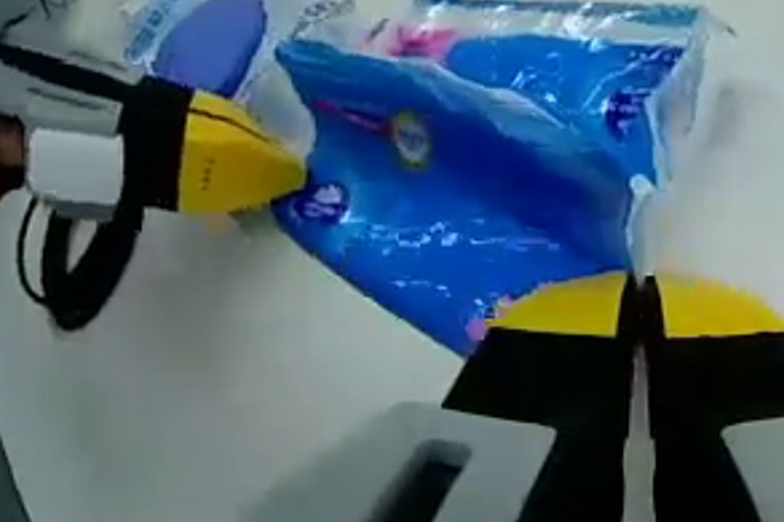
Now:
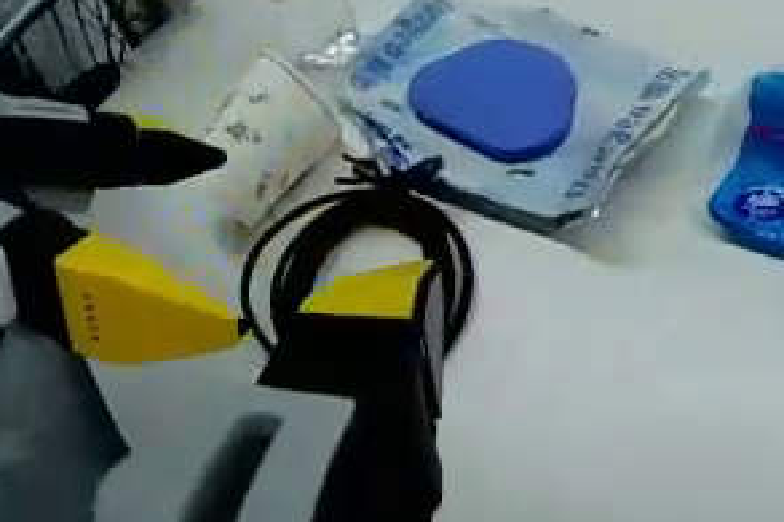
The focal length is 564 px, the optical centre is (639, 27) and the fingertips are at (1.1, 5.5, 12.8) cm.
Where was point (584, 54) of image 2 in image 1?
out of view
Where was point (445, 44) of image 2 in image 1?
[190, 5]
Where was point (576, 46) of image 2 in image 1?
out of view
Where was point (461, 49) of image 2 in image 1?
[196, 8]
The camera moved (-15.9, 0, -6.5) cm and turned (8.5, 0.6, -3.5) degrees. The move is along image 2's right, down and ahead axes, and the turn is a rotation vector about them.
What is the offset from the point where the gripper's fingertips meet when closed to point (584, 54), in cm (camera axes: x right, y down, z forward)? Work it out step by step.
Match in image 1: out of view, so can't triangulate
Depth ≈ 30.8 cm
Right of the camera = (x - centre x) * depth / focal length = (584 - 639) * 30.8 / 564 = -3.0 cm
Down from the camera = (y - centre y) * depth / focal length = (54 - 27) * 30.8 / 564 = 1.5 cm
Offset = (right, down, depth) - fingertips = (-3.0, 1.5, 30.8) - (1.1, 5.5, 12.8) = (-4.1, -4.0, 18.0) cm
Between the fingers? no
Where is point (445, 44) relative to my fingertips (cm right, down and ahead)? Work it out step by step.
Match in image 1: (190, 5)
Lens distortion: too large to triangulate
Depth ≈ 34.0 cm
Right of the camera ≈ -12.2 cm
Down from the camera ≈ 1.1 cm
Offset = (right, down, depth) - fingertips = (-12.2, 1.1, 34.0) - (1.1, 5.5, 12.8) = (-13.3, -4.4, 21.2) cm
Between the fingers? no
